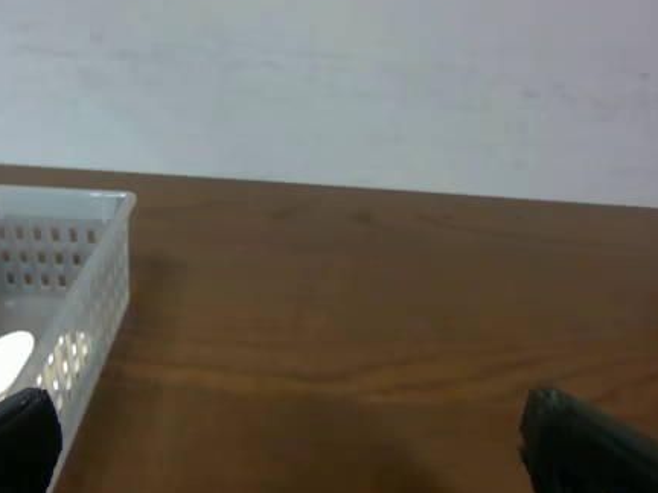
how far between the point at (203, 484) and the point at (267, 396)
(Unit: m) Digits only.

0.072

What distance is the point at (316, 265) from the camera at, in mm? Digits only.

464

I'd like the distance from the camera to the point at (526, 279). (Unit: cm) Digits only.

48.7

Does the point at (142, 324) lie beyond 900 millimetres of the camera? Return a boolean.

false

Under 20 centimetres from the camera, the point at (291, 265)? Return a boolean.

false

